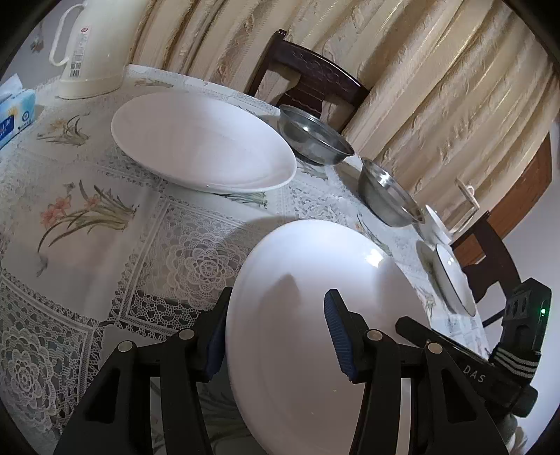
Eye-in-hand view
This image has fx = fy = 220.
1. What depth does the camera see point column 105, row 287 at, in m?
about 0.087 m
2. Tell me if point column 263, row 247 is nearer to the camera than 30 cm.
yes
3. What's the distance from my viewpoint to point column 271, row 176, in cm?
about 20.8 cm
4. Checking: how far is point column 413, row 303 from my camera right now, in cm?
about 18.0 cm
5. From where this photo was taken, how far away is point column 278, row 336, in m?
about 0.124 m
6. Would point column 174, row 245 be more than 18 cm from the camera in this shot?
no
